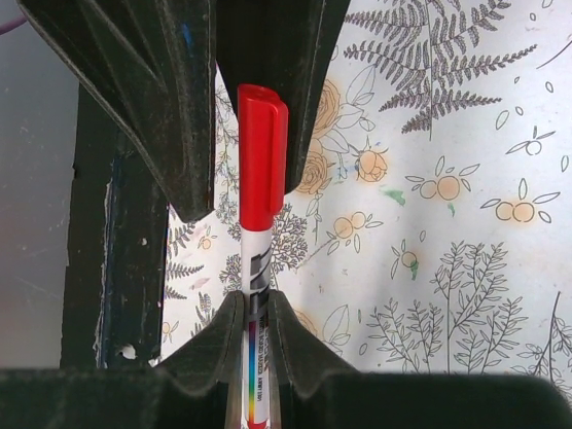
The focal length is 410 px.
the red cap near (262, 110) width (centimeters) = 1.3
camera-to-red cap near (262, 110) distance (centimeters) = 10.6
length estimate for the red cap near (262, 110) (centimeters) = 4.1
